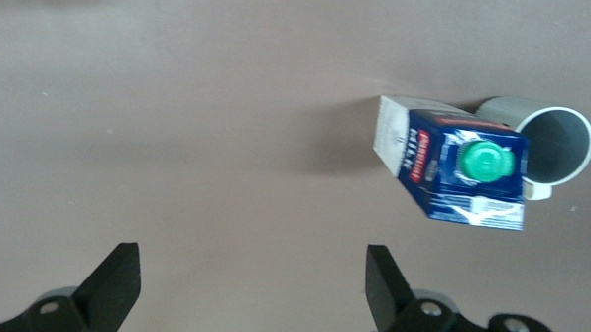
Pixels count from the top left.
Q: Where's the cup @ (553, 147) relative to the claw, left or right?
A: right
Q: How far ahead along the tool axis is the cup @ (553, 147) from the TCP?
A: 26.4 centimeters
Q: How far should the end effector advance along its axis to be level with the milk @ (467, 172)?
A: 12.3 centimeters
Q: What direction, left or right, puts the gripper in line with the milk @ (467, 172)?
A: right
